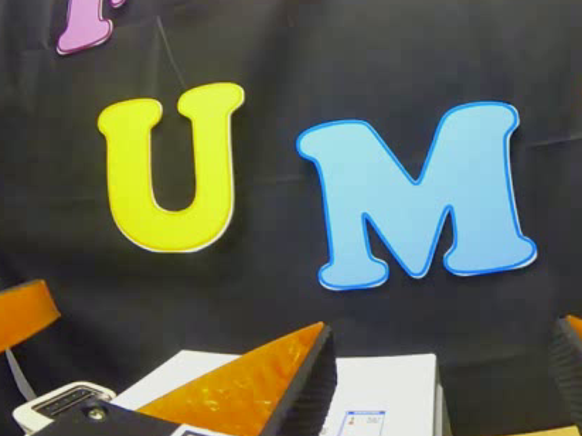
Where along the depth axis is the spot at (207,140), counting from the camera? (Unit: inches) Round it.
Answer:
About 30 inches
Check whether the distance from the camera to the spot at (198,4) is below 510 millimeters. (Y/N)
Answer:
N
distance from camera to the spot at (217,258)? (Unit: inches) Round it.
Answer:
About 31 inches
